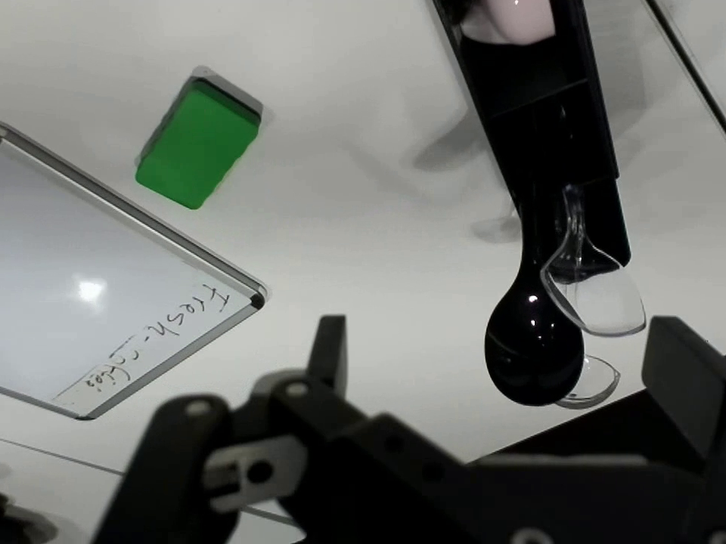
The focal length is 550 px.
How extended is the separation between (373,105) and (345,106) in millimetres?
21

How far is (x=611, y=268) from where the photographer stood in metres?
0.33

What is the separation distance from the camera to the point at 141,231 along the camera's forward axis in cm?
50.2

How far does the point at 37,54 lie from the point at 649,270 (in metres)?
0.57

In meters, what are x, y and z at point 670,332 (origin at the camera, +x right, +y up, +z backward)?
(0.080, -0.016, -0.142)

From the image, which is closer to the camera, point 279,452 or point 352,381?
point 279,452

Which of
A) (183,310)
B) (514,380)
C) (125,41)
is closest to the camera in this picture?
(514,380)

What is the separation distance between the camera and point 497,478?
85mm

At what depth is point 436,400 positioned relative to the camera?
0.75 m

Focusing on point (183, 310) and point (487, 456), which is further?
point (487, 456)

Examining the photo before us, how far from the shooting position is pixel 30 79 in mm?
405

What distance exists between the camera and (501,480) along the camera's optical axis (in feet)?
0.28

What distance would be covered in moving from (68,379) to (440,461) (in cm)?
69.9

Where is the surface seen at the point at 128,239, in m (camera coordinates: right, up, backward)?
(-0.209, 0.029, -0.509)

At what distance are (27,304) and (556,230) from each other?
0.52 m

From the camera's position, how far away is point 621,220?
348 mm

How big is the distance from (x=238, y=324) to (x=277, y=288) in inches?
3.01

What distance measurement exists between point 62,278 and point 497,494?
560 millimetres

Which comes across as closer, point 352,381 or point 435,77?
point 435,77

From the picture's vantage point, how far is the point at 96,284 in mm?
554

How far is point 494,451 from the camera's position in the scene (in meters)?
0.87

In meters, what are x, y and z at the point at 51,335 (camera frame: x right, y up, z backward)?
(-0.332, -0.068, -0.612)

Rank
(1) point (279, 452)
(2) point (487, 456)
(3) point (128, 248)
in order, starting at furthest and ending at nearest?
(2) point (487, 456)
(3) point (128, 248)
(1) point (279, 452)
